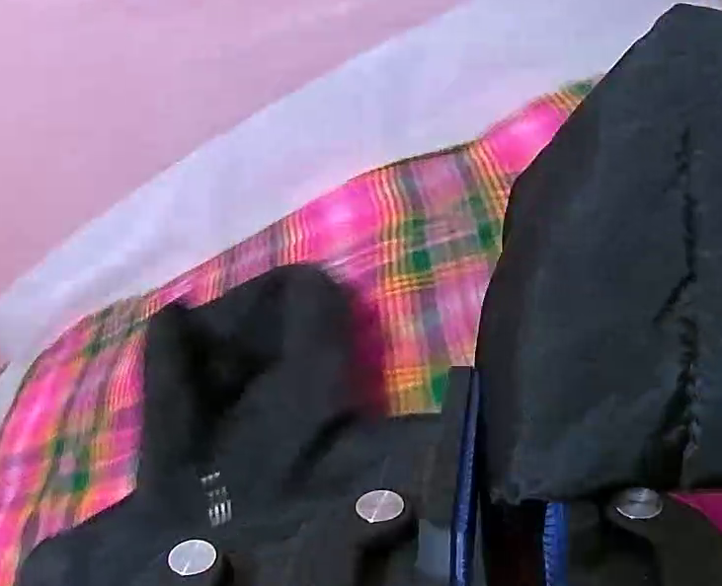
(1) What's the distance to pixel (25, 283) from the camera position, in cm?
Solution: 97.1
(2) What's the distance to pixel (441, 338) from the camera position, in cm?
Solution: 53.5
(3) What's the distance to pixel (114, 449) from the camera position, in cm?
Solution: 66.6
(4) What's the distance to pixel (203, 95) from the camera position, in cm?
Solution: 77.3
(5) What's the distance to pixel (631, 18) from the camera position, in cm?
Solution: 67.1
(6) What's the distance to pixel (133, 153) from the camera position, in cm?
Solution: 82.5
